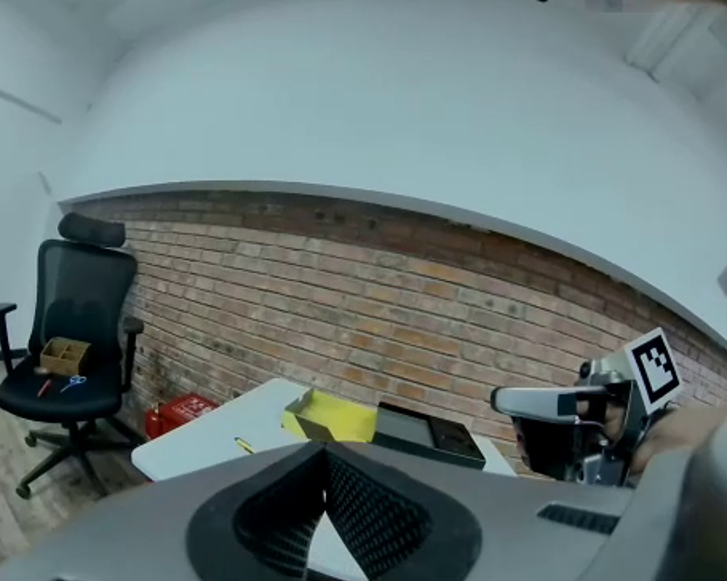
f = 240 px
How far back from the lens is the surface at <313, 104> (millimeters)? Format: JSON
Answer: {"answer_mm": 782}
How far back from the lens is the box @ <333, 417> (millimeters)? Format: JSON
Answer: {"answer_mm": 611}
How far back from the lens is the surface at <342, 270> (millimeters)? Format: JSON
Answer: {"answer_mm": 848}
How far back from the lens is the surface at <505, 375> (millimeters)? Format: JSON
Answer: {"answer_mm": 754}
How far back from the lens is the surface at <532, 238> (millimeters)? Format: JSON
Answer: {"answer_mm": 716}
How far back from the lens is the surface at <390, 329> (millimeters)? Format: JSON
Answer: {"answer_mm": 808}
